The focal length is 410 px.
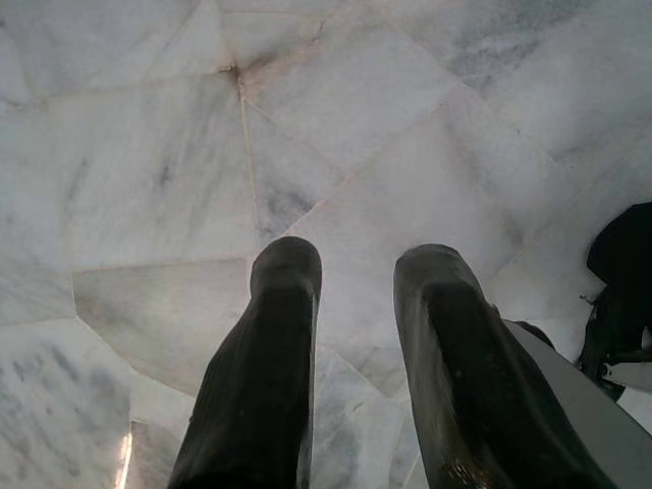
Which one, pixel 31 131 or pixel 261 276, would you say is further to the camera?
pixel 31 131

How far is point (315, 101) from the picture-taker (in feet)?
2.09

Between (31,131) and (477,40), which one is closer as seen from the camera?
(477,40)

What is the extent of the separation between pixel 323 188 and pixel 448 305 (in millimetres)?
582

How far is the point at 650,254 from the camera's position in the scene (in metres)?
0.54

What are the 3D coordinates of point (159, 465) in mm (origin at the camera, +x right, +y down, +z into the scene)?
(-294, 391, 726)

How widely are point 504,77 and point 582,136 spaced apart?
5.47 inches

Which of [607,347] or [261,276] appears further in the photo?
[607,347]

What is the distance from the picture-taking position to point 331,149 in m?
0.64

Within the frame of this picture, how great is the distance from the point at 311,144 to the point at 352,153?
0.07m

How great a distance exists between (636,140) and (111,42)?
828mm

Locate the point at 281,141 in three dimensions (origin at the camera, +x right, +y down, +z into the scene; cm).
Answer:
(-6.8, -16.6, 64.9)

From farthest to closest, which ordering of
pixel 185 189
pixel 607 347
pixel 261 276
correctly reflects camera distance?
pixel 185 189
pixel 607 347
pixel 261 276

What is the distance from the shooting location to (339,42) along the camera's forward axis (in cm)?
62.4

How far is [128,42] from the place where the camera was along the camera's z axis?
0.68m

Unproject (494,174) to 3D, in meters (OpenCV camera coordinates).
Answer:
(0.253, -0.106, 0.605)

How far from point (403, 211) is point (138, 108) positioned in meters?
0.47

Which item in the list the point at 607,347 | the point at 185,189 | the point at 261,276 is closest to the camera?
the point at 261,276

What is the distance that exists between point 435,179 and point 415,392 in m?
0.57

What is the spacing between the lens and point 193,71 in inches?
26.09

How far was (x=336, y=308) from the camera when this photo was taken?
65.5 cm

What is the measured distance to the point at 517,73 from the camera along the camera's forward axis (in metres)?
0.59

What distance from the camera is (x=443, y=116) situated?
611 millimetres
